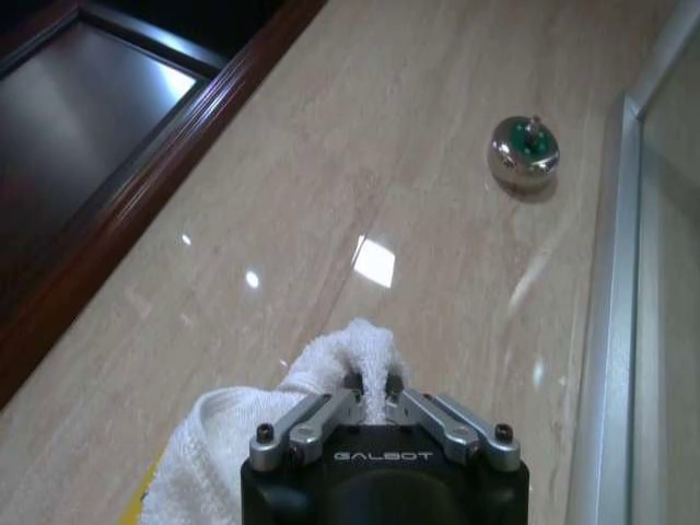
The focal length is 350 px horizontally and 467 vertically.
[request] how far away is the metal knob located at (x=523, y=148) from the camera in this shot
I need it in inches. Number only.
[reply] 18.4
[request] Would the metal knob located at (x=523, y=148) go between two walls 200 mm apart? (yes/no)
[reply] yes
